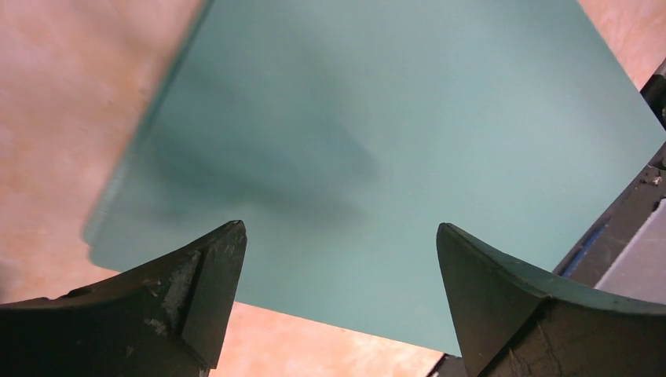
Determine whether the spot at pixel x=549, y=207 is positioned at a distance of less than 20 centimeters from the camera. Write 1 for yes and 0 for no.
0
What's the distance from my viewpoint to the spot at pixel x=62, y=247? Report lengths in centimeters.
14.7 centimeters
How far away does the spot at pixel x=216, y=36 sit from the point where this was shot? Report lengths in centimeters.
14.1 centimeters
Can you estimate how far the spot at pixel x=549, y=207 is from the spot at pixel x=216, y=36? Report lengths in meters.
0.258 meters
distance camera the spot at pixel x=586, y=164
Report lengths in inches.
10.1 inches
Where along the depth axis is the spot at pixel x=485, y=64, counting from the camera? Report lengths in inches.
7.6 inches
